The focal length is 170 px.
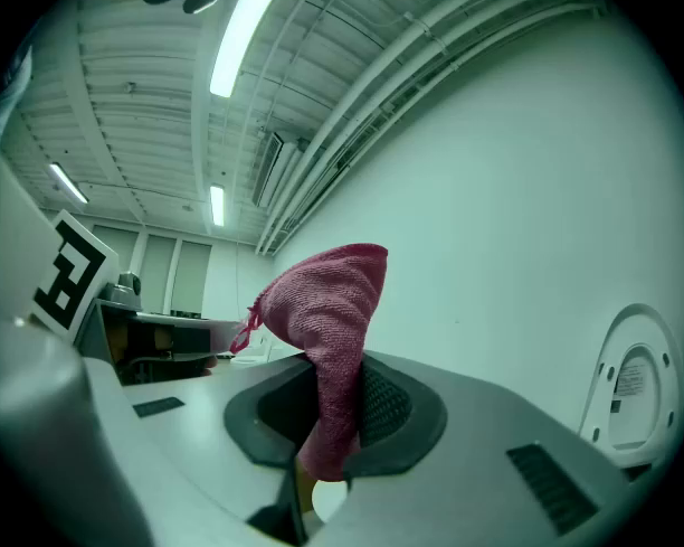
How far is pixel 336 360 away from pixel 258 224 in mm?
3702

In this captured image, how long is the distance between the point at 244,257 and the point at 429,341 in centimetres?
411.5

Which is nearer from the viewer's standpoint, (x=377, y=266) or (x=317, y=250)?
(x=377, y=266)

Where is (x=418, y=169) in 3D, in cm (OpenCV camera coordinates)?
(52.9, -71.0, 98.3)

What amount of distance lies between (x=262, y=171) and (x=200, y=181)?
91.9cm

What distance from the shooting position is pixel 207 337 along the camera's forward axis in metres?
0.122

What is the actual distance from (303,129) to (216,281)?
3481 mm

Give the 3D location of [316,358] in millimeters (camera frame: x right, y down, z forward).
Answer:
(-13, 43, 80)

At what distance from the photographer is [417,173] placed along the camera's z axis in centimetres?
99.0

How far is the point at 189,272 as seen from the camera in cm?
300.0

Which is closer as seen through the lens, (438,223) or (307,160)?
(438,223)

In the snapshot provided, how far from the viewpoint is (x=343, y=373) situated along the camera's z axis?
0.257ft

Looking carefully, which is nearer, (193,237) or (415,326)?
(415,326)

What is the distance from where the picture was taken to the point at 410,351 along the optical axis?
2.967 ft

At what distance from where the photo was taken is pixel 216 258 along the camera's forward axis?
11.020 ft

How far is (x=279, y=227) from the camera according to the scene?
278.0 cm

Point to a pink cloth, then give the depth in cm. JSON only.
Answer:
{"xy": [322, 309], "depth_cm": 8.9}

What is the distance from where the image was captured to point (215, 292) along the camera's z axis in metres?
3.202
